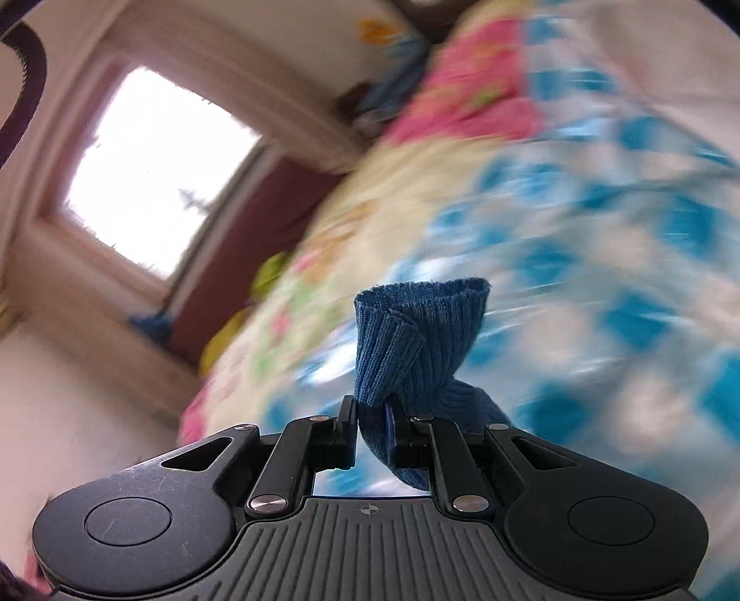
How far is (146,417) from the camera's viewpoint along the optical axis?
214.3cm

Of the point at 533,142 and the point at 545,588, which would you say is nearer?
the point at 545,588

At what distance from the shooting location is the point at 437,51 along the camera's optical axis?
992 millimetres

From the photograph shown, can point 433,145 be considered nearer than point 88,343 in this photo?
Yes

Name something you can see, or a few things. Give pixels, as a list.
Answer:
- sleeve cuff [416, 342]

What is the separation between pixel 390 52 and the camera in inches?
53.30

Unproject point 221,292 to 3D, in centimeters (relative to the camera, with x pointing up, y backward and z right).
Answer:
(16.7, -211.3, -98.0)

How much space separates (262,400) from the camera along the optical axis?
73.3cm

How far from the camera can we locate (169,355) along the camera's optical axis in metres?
2.194

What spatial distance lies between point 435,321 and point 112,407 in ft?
8.935

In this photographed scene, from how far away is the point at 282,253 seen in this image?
186.2 centimetres

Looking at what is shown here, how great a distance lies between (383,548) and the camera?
46 millimetres

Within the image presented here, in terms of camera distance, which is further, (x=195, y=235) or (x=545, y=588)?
(x=195, y=235)

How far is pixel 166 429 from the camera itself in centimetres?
221.9

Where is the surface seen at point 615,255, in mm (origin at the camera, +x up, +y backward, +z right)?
(55, -246, 217)

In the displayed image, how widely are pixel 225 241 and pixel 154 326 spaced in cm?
86.4

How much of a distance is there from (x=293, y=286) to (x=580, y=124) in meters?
0.831

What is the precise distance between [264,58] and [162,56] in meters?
0.656
